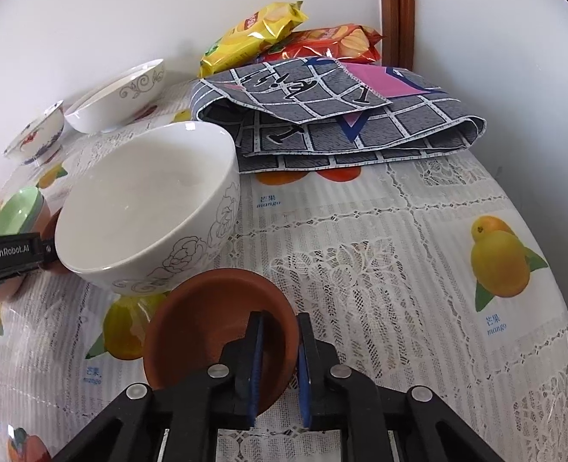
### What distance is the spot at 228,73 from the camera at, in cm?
27.7 cm

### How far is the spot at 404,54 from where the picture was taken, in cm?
41.8 cm

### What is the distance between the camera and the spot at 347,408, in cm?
5.9 cm

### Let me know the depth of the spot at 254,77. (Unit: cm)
26.0 cm

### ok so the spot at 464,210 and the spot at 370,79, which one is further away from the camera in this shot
The spot at 370,79

